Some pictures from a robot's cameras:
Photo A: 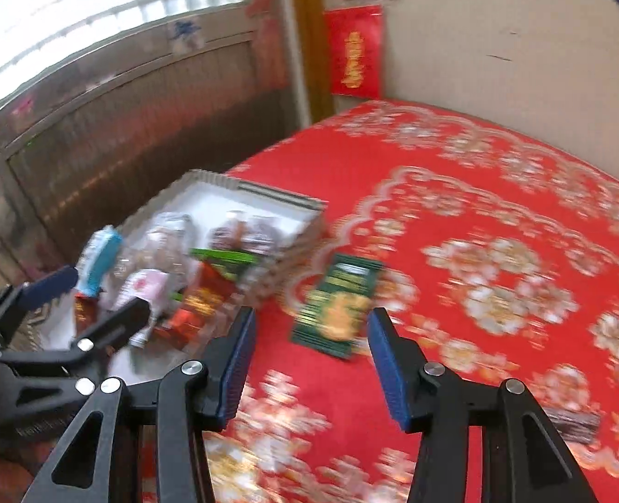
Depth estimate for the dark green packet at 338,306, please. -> 22.2 cm
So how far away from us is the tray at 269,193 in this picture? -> 31.4 cm
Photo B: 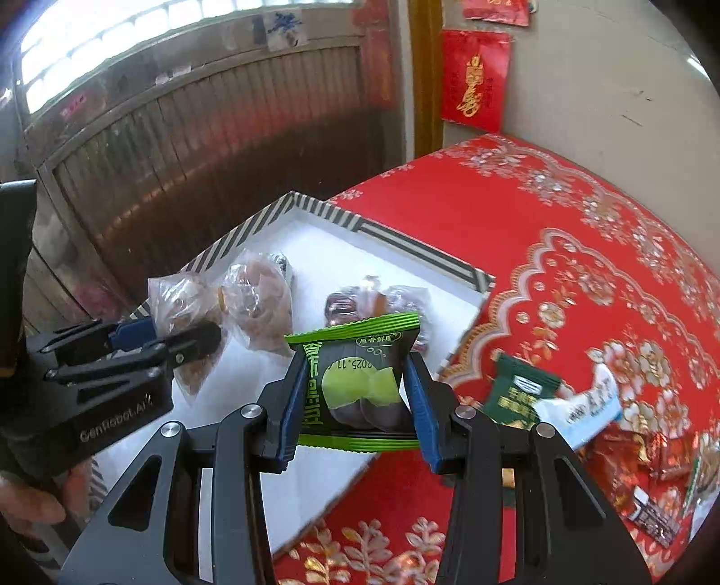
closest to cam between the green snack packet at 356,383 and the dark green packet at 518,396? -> the green snack packet
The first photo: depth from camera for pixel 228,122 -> 60.9 cm
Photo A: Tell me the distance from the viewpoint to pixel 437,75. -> 51.1 cm
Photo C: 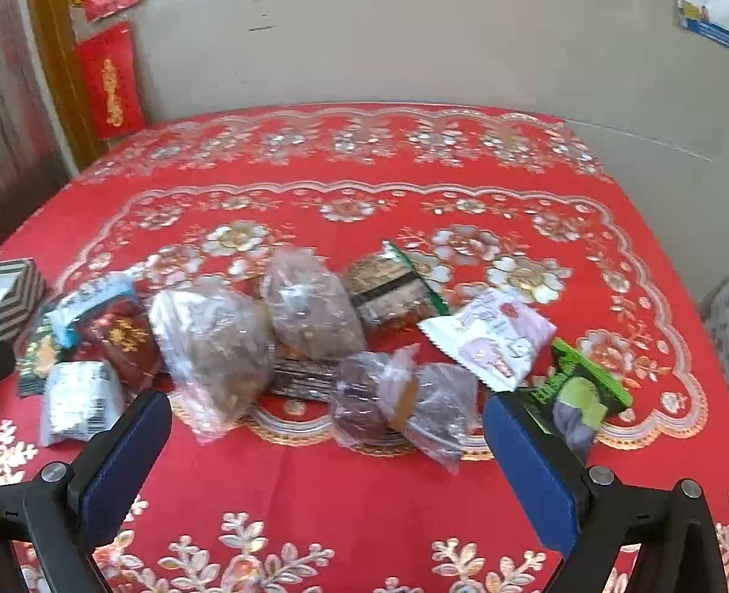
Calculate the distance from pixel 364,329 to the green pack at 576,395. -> 12.5 cm
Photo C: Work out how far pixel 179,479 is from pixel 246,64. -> 66.6 cm
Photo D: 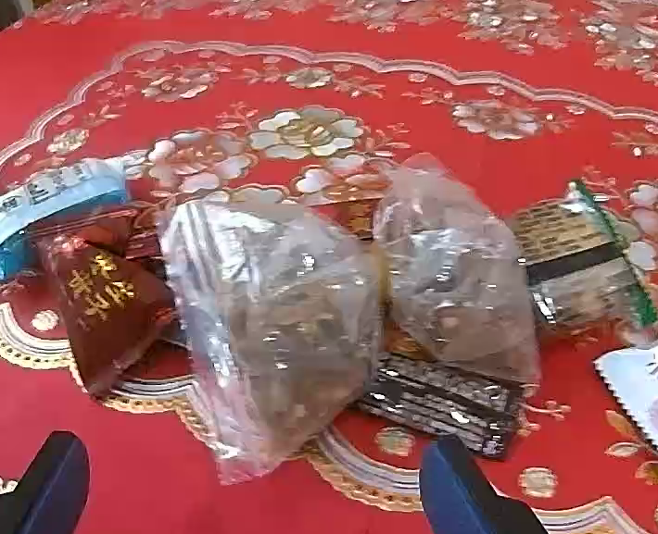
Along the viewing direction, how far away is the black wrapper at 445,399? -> 17.7 cm
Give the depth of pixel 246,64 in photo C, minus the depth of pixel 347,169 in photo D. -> 29.1 cm
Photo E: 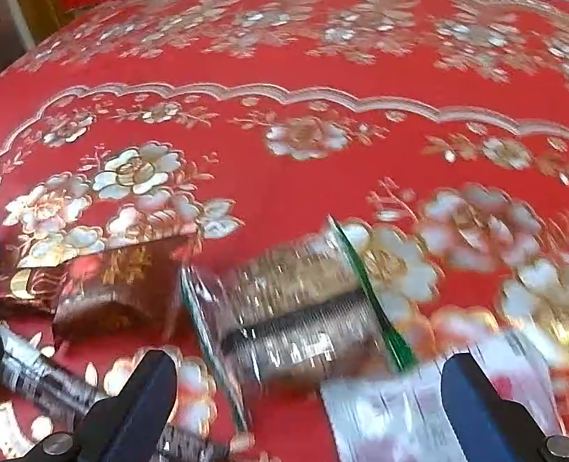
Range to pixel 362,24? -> 35.4 cm
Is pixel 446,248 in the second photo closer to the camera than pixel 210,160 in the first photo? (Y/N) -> Y
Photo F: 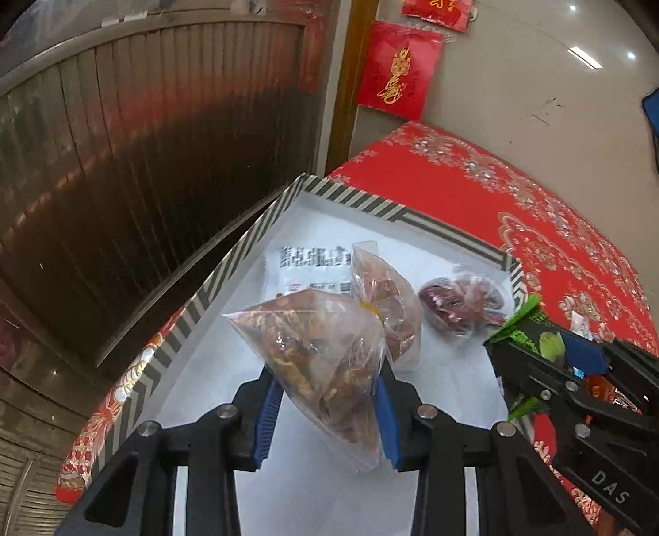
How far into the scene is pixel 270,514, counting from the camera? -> 9.6 cm
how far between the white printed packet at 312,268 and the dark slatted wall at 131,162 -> 28.6 cm
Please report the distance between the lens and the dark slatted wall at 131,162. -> 25.7 cm
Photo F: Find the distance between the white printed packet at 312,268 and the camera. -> 18.0 cm
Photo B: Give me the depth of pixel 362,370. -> 10.2 cm
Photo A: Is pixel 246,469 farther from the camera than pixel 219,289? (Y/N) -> N
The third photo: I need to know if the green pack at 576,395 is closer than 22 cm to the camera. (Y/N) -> Y
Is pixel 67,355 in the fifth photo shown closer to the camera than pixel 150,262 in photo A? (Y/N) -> Y
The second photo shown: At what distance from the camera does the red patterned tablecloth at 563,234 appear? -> 25.5 cm
